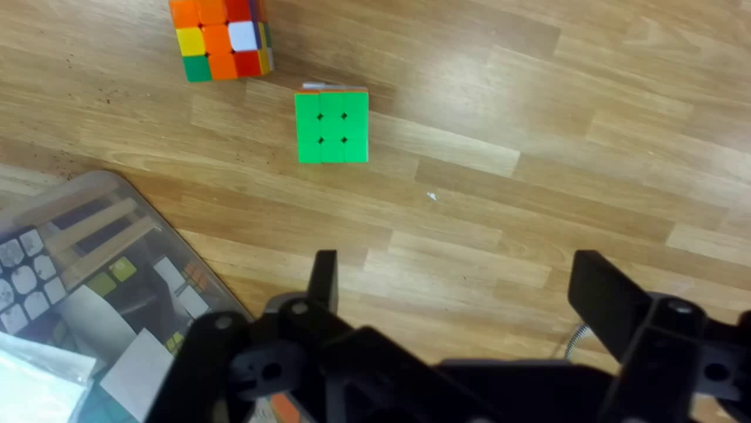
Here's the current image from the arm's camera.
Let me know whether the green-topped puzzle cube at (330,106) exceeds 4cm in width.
yes
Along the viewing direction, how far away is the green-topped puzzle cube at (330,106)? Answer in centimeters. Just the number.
33.3
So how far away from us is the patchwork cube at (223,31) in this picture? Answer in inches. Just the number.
12.1
